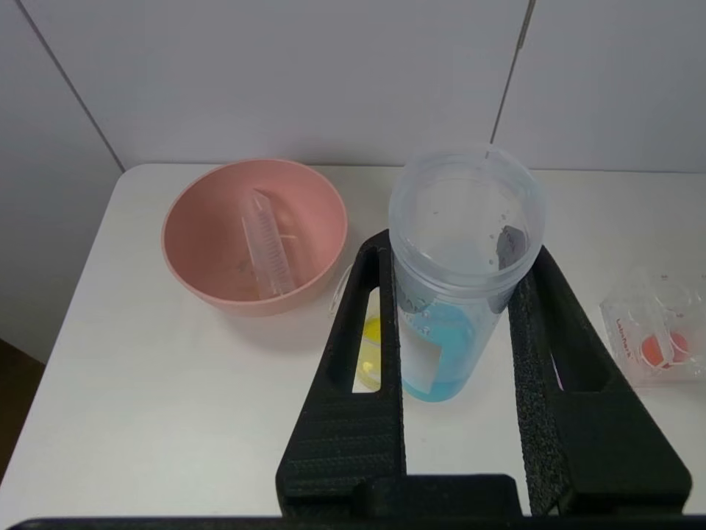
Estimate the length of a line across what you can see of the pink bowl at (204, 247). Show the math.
Real size ≈ 14.8 cm
Edge pixels: (162, 238), (346, 238)
Size in pixels = 346 − 162 = 184 px
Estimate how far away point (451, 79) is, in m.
0.442
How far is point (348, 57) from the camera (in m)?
0.417
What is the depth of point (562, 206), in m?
0.525
